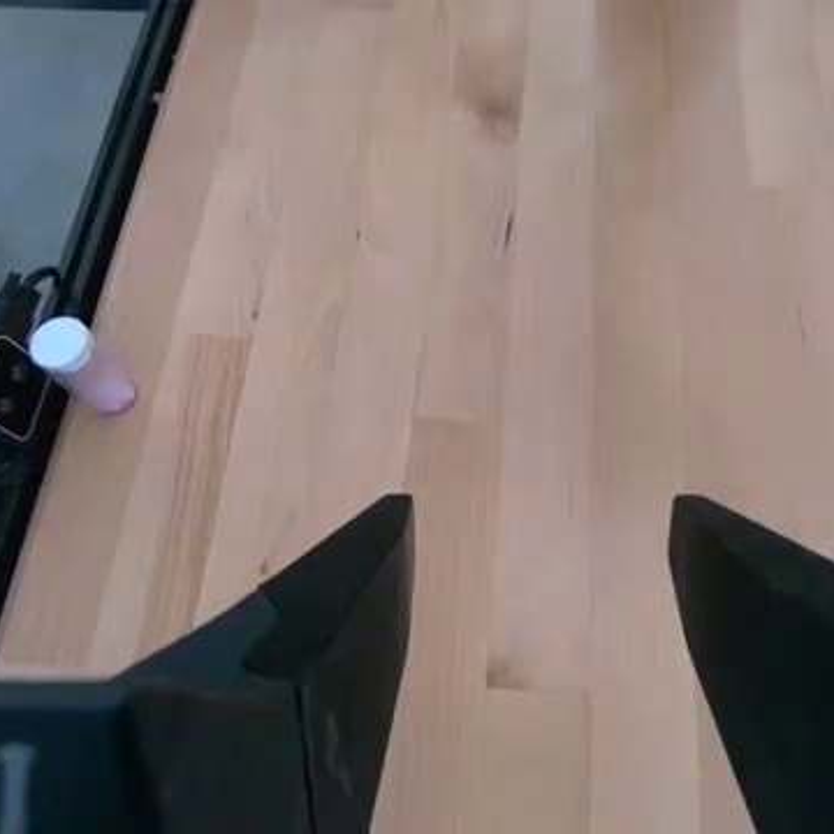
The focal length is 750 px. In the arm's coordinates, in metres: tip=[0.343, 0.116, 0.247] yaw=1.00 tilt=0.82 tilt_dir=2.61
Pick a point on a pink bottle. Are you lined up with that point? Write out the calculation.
Pink bottle: pixel (68, 355)
Going straight down, the gripper lands at: (507, 700)
Offset right in the picture ≈ -0.199 m
Offset up in the picture ≈ 0.142 m
Picture right, in the arm's axes = (cos(yaw), sin(yaw)) = (cos(1.00), sin(1.00)) = (0.540, 0.841)
Picture up, in the arm's axes = (-sin(yaw), cos(yaw)) = (-0.841, 0.540)
Move = offset right × picture right + offset up × picture up = -0.199 × (0.540, 0.841) + 0.142 × (-0.841, 0.540) = (-0.227, -0.091) m
Target = tip + move = (0.343, 0.116) + (-0.227, -0.091) = (0.116, 0.025) m
Length of the move = √((-0.227)² + (-0.091)²) = 0.245 m
Lined up (within 0.02 m)? 0.245 ≥ 0.02, so no
